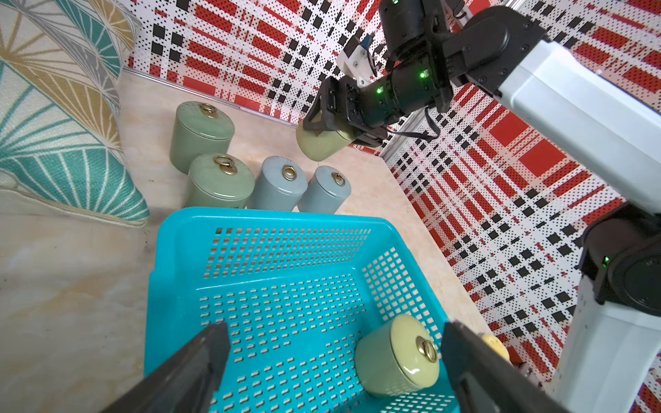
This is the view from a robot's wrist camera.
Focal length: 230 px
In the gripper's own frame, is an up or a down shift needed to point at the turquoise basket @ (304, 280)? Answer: down
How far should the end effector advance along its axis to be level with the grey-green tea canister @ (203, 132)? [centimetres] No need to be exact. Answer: roughly 28 centimetres
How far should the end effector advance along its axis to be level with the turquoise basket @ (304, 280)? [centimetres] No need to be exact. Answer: roughly 22 centimetres
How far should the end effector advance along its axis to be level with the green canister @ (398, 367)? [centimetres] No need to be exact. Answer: roughly 10 centimetres
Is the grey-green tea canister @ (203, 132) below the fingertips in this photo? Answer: nope
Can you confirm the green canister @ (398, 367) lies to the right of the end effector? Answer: yep
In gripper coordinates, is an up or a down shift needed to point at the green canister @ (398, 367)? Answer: down
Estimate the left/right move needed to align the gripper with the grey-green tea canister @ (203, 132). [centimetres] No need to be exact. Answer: 19 centimetres to the left
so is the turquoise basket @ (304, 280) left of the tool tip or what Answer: yep
